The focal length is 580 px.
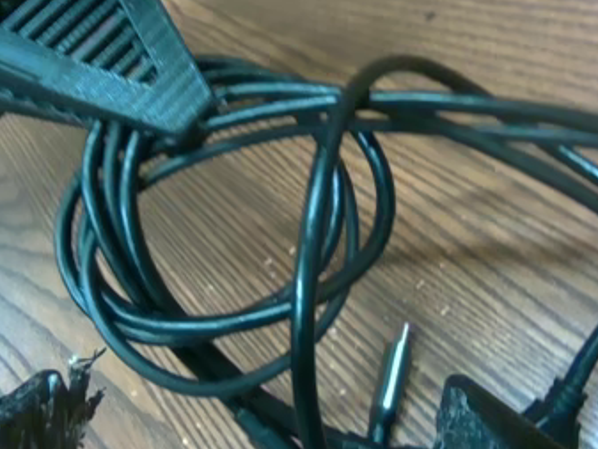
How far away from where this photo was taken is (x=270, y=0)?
1.067ft

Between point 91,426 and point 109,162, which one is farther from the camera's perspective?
point 91,426

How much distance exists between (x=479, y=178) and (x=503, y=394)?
0.08 meters

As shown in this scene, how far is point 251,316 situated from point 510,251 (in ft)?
0.34

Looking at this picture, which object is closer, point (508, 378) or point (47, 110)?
point (47, 110)

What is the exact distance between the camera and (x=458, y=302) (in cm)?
19.4

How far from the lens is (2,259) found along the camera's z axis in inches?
12.04

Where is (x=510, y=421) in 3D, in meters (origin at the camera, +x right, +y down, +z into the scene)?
(0.027, 0.025, 0.077)

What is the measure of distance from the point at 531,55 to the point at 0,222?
28.9 cm

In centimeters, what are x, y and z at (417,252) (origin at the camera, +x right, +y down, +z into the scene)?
(4.2, 1.0, 20.8)

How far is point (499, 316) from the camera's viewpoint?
0.19 meters

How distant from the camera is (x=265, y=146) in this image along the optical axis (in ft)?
0.87

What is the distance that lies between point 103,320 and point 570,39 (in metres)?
0.20

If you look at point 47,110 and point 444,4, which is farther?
point 444,4

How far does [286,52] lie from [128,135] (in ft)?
0.56

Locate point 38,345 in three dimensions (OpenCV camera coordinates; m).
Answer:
(-0.121, 0.056, 0.262)

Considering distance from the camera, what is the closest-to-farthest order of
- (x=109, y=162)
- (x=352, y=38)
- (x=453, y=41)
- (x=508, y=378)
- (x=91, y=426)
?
(x=109, y=162), (x=508, y=378), (x=91, y=426), (x=453, y=41), (x=352, y=38)

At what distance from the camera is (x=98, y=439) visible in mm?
224

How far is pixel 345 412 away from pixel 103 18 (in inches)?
5.48

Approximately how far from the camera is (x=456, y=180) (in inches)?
8.52

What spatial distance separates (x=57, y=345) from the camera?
0.26 meters

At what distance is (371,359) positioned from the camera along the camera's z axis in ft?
0.64

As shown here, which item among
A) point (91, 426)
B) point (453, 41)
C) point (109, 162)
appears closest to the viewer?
point (109, 162)
